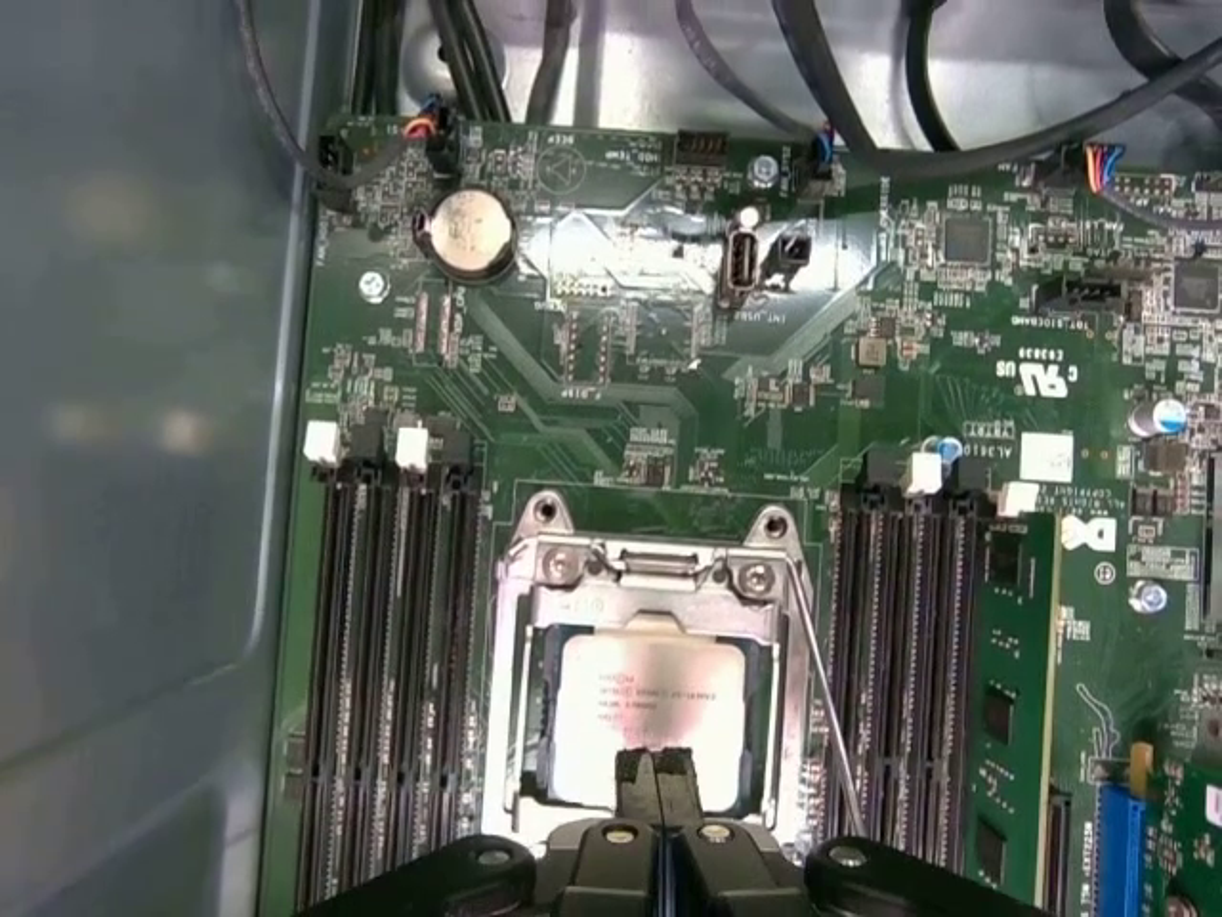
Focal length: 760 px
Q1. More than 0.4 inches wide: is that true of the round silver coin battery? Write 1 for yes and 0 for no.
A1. 1

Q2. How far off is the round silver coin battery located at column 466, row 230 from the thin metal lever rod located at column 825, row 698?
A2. 5.6 inches

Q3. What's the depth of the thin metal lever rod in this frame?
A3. 7.1 inches

